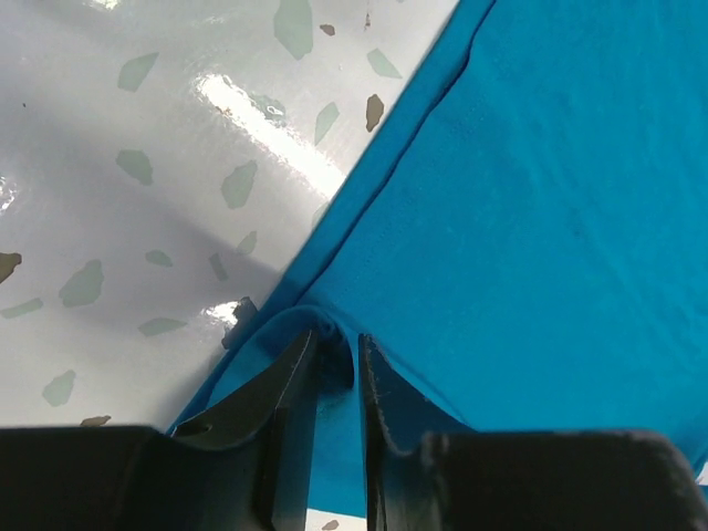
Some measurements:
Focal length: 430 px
How far do I need to slide sideways to line up with the teal cloth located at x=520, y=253?
1: 9.0 cm to the left
2: 9.0 cm to the right
2

Give the along-axis distance from the fingertip plane to the teal cloth.
1: 4.5 cm
2: 11.4 cm
3: 7.1 cm
4: 2.8 cm
3

